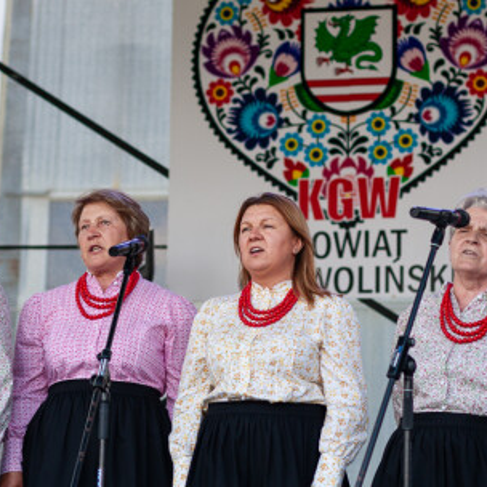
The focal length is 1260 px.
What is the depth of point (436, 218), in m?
3.20
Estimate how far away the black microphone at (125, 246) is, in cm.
355.3
